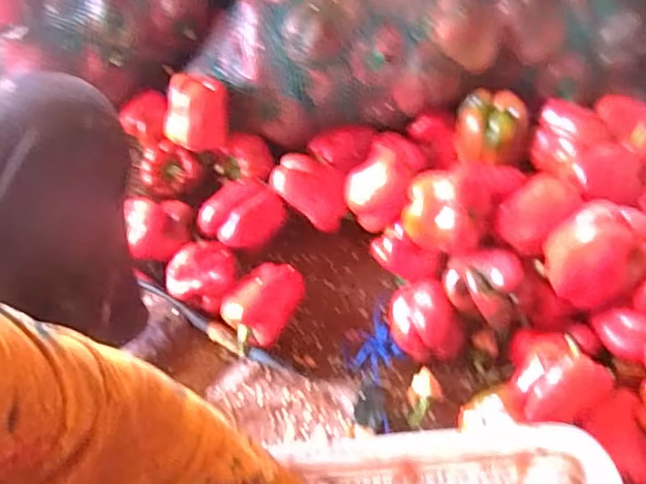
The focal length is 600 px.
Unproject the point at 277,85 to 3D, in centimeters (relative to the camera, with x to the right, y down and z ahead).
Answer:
(-6.6, -22.4, 89.5)

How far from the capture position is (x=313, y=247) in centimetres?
90.9

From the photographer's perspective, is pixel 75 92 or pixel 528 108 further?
pixel 528 108

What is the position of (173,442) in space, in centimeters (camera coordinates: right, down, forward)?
(-8.1, 10.9, 31.9)

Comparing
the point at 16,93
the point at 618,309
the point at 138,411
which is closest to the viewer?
the point at 138,411

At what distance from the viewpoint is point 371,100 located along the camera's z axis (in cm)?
92.8

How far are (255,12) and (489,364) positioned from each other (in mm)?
586

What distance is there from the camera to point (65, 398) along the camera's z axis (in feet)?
0.882

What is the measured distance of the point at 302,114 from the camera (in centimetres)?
90.6

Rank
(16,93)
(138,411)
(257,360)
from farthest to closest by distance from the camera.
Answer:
(257,360)
(16,93)
(138,411)

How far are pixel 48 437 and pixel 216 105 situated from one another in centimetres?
66.6

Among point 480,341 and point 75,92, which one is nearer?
point 75,92

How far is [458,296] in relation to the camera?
0.762 metres

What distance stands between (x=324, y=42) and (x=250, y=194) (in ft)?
0.787

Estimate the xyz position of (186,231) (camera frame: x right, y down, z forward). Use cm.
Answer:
(-19.4, -1.3, 86.2)

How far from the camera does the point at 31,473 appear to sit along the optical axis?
0.891 feet

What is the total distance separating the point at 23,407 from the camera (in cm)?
24.8

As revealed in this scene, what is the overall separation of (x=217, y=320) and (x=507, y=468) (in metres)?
0.462

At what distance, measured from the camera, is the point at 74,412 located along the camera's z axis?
27.3cm

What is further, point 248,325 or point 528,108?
point 528,108

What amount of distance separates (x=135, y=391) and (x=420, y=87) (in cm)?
69.7

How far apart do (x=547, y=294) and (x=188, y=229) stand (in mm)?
492

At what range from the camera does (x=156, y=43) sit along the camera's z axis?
921mm
